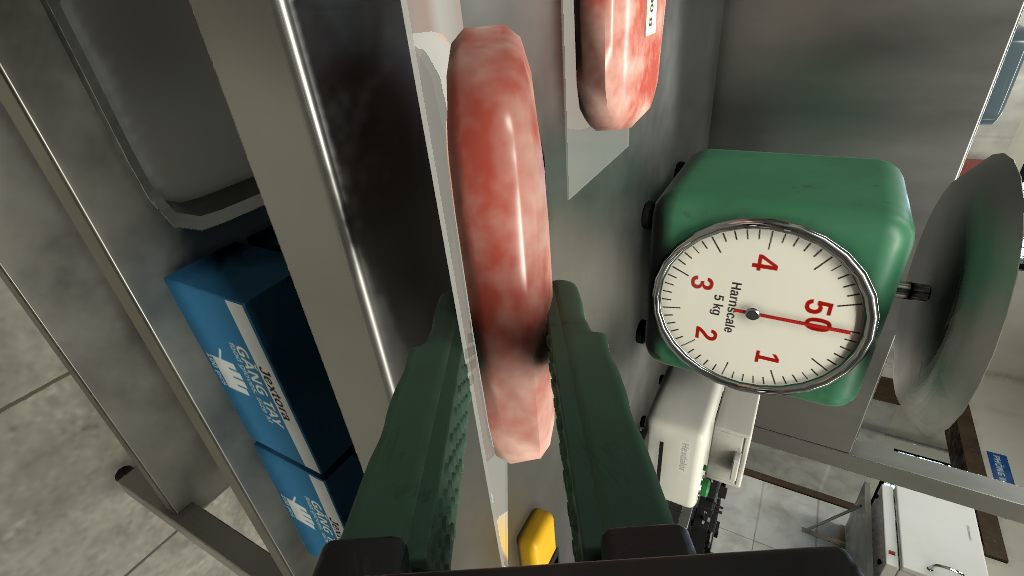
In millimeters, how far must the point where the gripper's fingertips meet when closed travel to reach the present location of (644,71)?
211

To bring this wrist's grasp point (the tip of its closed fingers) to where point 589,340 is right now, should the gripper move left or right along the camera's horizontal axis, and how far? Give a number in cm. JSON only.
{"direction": "right", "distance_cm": 2.0}

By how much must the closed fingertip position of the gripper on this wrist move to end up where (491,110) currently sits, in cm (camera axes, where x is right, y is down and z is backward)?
(-0.4, -4.7, 5.3)

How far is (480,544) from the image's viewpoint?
300mm

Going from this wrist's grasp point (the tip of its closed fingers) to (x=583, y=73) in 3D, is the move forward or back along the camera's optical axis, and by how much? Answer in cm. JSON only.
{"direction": "forward", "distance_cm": 11.5}

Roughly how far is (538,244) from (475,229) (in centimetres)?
1.8

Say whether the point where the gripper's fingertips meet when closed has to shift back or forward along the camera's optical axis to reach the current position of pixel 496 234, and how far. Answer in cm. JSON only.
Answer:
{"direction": "back", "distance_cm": 4.7}

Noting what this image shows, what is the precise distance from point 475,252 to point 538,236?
1.7 centimetres

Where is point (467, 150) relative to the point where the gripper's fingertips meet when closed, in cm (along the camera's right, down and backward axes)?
(-0.9, -3.8, 5.4)

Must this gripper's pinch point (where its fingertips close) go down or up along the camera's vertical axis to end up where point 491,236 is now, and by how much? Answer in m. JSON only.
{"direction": "up", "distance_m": 0.019}

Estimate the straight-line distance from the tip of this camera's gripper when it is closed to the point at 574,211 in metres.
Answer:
0.175

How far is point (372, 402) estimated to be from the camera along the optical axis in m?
0.209

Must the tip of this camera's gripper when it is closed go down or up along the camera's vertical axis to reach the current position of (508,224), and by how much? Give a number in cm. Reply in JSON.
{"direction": "up", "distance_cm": 2.2}

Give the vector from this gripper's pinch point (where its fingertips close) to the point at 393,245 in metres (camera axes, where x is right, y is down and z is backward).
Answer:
(-0.043, -0.022, -0.015)

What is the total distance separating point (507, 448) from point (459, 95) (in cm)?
11.1

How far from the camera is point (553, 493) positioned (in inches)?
15.89

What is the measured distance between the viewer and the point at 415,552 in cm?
7.4

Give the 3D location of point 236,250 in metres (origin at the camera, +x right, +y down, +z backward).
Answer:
(-0.251, -0.034, -0.457)

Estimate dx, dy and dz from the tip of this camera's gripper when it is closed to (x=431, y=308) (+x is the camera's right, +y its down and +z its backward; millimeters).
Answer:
(-33, 2, -43)

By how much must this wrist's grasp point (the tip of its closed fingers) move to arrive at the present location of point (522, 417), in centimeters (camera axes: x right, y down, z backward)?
(0.4, 3.3, 1.3)
